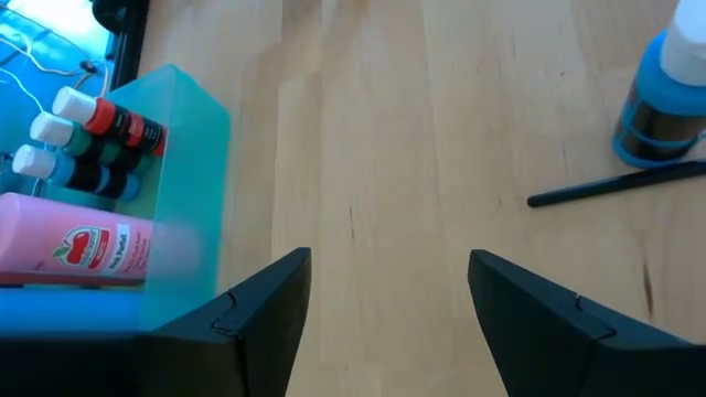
the point at <338, 76> observed depth:
30.1 centimetres
depth at the point at <511, 21>:
24.0 centimetres
the point at <255, 349> camera distance:
6.4 centimetres
the point at <418, 336> depth value:
21.9 centimetres
less depth (the point at <52, 254> vs the point at <565, 227>):
the point at <565, 227>
the point at <384, 354> distance from viewpoint:
22.6 centimetres
